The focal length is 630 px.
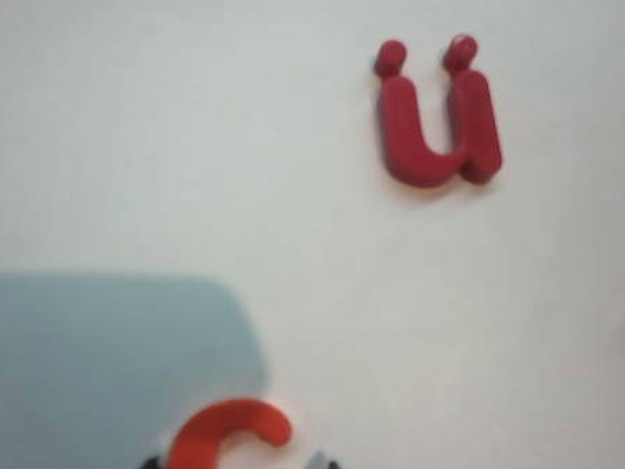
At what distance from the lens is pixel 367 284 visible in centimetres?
11.6

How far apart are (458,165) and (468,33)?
0.099ft

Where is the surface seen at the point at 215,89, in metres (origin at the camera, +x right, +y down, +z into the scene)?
(-0.019, -0.028, 0.122)

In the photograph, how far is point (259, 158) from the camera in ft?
0.39

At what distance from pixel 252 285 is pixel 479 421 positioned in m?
0.05

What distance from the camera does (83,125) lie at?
0.387ft

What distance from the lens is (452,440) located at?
4.35 inches

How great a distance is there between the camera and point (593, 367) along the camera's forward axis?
11.5 centimetres

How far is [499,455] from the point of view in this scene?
111 millimetres

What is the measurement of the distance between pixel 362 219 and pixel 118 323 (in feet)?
0.16

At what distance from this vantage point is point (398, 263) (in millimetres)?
117

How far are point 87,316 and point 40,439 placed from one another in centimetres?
2.2

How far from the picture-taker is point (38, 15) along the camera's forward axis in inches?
4.81

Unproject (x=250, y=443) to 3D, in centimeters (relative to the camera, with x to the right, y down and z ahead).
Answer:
(-1.0, 3.6, 10.7)

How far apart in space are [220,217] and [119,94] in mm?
31

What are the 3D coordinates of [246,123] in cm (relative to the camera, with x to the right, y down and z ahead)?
(-1.3, -2.1, 12.1)

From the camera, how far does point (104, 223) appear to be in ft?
0.38

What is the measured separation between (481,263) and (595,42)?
53 millimetres
